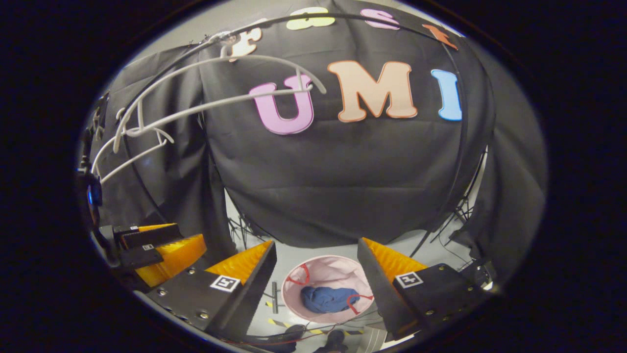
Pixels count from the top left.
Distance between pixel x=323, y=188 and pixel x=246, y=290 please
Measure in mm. 720 millimeters
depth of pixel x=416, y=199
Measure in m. 0.70 meters
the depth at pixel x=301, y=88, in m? 0.24 meters
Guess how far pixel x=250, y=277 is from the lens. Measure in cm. 8 centimeters
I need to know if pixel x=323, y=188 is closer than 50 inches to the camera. Yes
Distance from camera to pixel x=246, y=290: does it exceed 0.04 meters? Yes
